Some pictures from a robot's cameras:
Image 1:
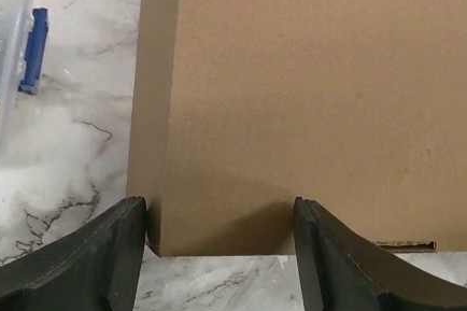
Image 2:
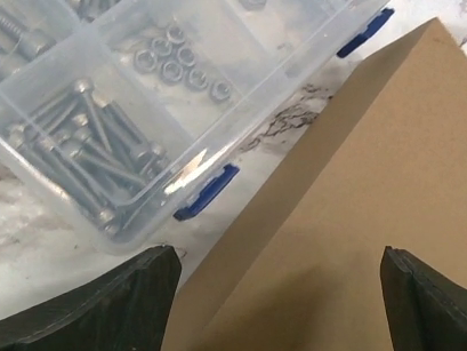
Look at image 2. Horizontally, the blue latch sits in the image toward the right.
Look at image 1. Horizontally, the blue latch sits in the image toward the left.
